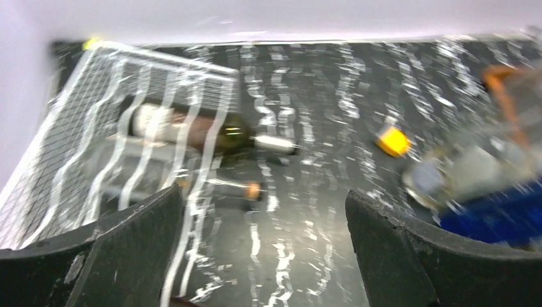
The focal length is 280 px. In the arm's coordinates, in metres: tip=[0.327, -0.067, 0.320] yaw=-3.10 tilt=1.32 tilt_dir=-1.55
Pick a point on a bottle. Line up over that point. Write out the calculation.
Bottle: at (238, 139)
Spot straight below the gripper: (242, 251)
Offset right in the image ≈ -0.016 m
Offset up in the image ≈ 0.165 m
Image right, in the arm's axes = (cos(yaw), sin(yaw)) = (cos(-3.10), sin(-3.10)) = (-0.999, -0.042)
Image up, in the arm's axes = (-sin(yaw), cos(yaw)) = (0.042, -0.999)
Move = offset right × image right + offset up × image up = -0.016 × (-0.999, -0.042) + 0.165 × (0.042, -0.999) = (0.023, -0.164) m
Target = tip + move = (0.327, -0.067) + (0.023, -0.164) = (0.350, -0.231) m
Length of the move = √(0.023² + (-0.164)²) = 0.166 m
Lined up already (within 0.02 m)? 0.166 ≥ 0.02, so no
